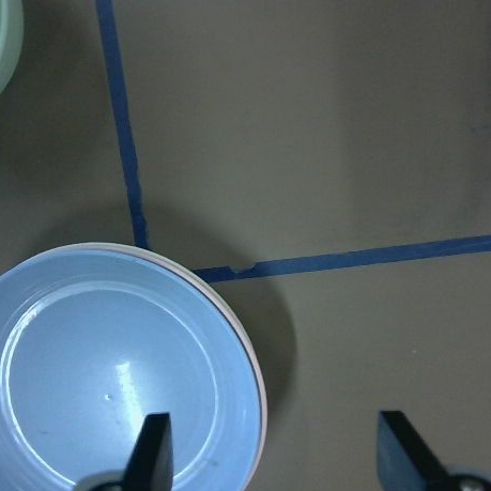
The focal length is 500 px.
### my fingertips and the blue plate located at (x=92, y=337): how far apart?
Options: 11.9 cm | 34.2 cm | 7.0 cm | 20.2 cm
20.2 cm

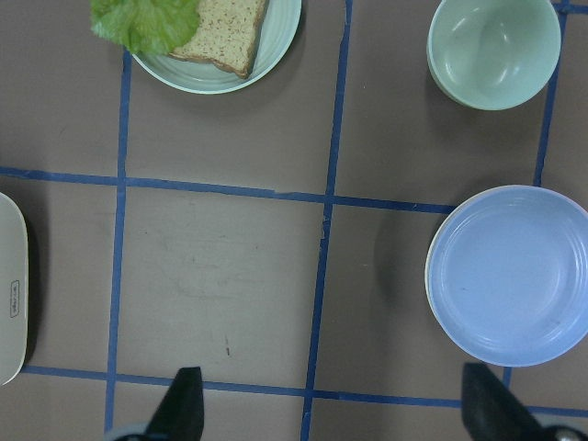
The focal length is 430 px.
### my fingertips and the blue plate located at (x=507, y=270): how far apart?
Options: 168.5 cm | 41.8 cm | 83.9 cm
41.8 cm

